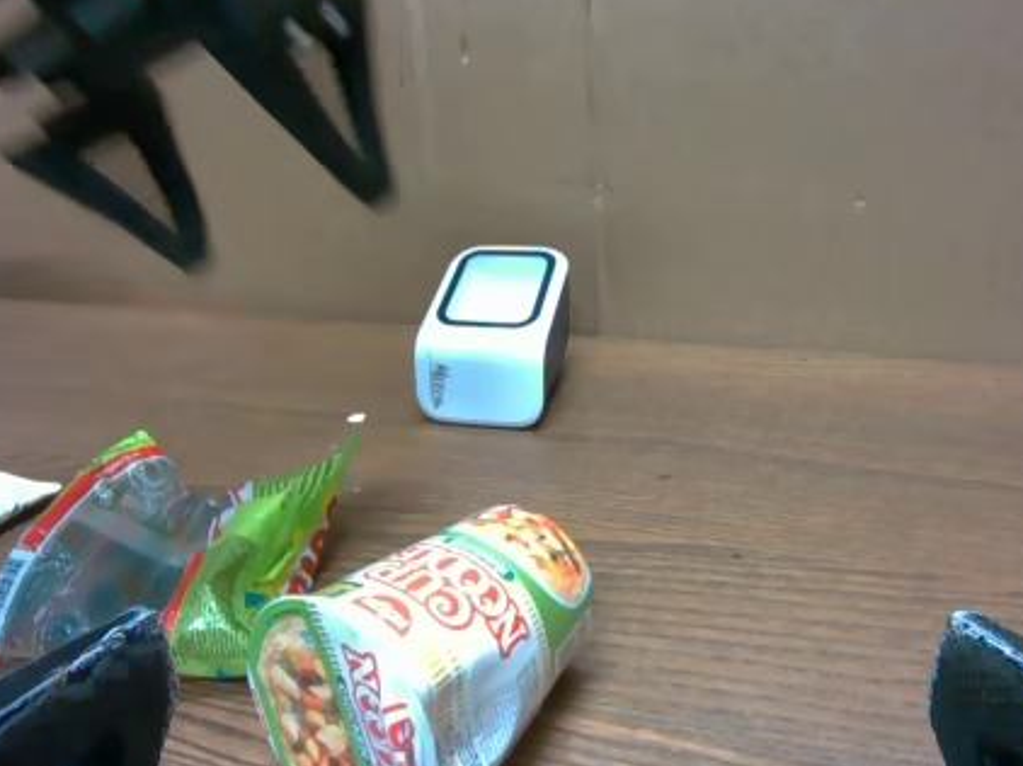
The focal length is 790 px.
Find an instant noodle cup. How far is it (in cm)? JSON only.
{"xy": [406, 662], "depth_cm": 23.3}
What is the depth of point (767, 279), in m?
0.61
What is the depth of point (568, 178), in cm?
62.1
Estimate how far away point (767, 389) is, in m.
0.56
